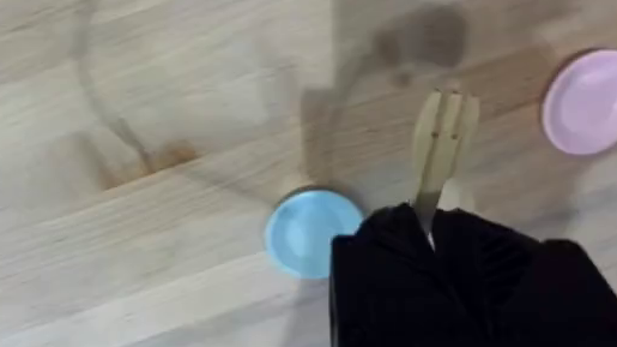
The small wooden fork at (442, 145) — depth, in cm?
19cm
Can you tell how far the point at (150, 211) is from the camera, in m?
0.34m
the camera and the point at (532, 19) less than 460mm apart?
yes
